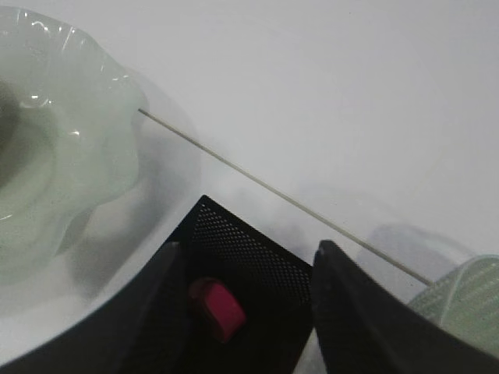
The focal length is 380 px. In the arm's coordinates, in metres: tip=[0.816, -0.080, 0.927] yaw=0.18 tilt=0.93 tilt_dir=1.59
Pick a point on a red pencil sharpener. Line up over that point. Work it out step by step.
Red pencil sharpener: pixel (219, 309)
Where the gripper would land: (204, 307)
Gap right in the image ~ 0.009 m
Gap up in the image ~ -0.001 m
Image right, in the arm's axes = (cos(yaw), sin(yaw)) = (cos(0.18), sin(0.18)) = (0.984, 0.179)
Image up, in the arm's axes = (-sin(yaw), cos(yaw)) = (-0.179, 0.984)
Move = gap right * image right + gap up * image up = 0.009 * (0.984, 0.179) + (-0.001) * (-0.179, 0.984) = (0.009, 0.001) m
Goal = tip + move = (0.816, -0.080) + (0.009, 0.001) = (0.825, -0.079) m
Length of the move = sqrt(0.009**2 + 0.001**2) = 0.009 m
Lined up before the move (within 0.02 m)? 0.009 < 0.02, so yes
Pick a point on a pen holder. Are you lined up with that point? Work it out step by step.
Pen holder: pixel (265, 269)
Where the gripper would land: (204, 307)
Gap right in the image ~ 0.025 m
Gap up in the image ~ 0.012 m
Image right, in the arm's axes = (cos(yaw), sin(yaw)) = (cos(0.18), sin(0.18)) = (0.984, 0.179)
Image up, in the arm's axes = (-sin(yaw), cos(yaw)) = (-0.179, 0.984)
Move = gap right * image right + gap up * image up = 0.025 * (0.984, 0.179) + 0.012 * (-0.179, 0.984) = (0.022, 0.016) m
Goal = tip + move = (0.816, -0.080) + (0.022, 0.016) = (0.838, -0.064) m
Length of the move = sqrt(0.022**2 + 0.016**2) = 0.027 m
Lined up (within 0.02 m)? 0.027 >= 0.02, so no
